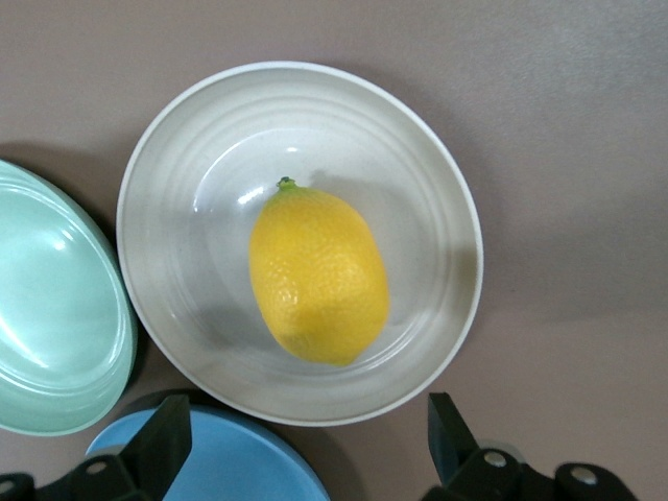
Input: Camera-to-point at [23, 142] range?
a: 25.5 centimetres b: 12.2 centimetres
Output: a
Input: Compute the norm of the vector from the point at [23, 142] to the point at [128, 192].
a: 19.0 centimetres b: 10.1 centimetres
Output: b
Input: Please report the distance between the lens and the point at [72, 280].
a: 26.8 centimetres b: 19.0 centimetres
Output: a
Input: From where this photo was taken, how far away is the point at [128, 192]?
a: 21.9 centimetres b: 11.9 centimetres
Output: a
Input: Need the farther of the point at [86, 180] and the point at [625, 64] from the camera.
a: the point at [625, 64] b: the point at [86, 180]
Output: b
Input: Camera distance of the point at [454, 306]?
a: 10.3 centimetres b: 20.6 centimetres c: 5.2 centimetres
Output: b
Input: What's the depth to the point at [461, 234]?
a: 3.7 centimetres b: 19.5 centimetres c: 11.3 centimetres d: 6.5 centimetres
Output: b
